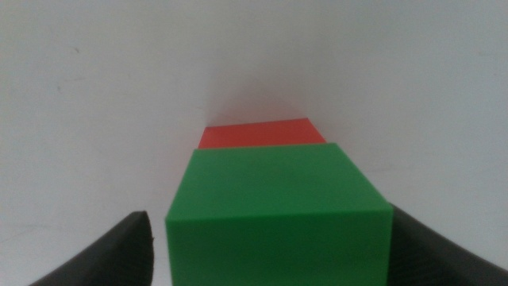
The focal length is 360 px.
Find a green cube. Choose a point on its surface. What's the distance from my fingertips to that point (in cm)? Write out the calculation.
Where the fingertips would meet: at (269, 231), depth: about 11.9 cm
Green cube: at (279, 218), depth: about 8.2 cm
Forward = object depth - fingertip depth = 8.2 - 11.9 = -3.7 cm
Right of the fingertips: about 0.1 cm
Down from the fingertips: about -1.2 cm
Total distance = sqrt(forward^2 + right^2 + down^2) = sqrt((-3.7)^2 + 0.1^2 + (-1.2)^2) = 3.9 cm
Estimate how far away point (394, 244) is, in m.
0.100
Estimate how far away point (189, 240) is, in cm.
8.0
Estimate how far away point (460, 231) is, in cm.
18.8
